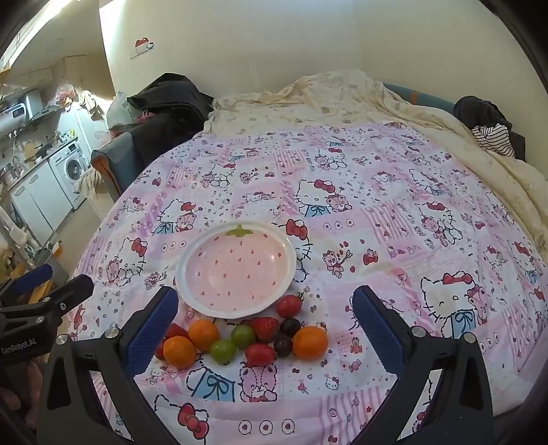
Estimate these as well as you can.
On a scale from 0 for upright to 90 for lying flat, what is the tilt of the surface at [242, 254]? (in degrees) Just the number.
87
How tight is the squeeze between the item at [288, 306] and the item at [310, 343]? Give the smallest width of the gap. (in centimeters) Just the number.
2.8
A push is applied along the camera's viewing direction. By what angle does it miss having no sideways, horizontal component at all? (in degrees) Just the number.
49
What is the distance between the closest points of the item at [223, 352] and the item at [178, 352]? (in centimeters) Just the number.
2.0
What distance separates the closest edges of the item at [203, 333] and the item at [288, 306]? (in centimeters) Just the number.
8.0
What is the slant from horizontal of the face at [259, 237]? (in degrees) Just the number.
28
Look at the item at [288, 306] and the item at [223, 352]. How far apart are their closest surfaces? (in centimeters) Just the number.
7.0
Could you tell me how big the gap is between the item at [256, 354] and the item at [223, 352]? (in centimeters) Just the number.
1.5
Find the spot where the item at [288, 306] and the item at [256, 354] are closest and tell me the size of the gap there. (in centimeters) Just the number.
4.9
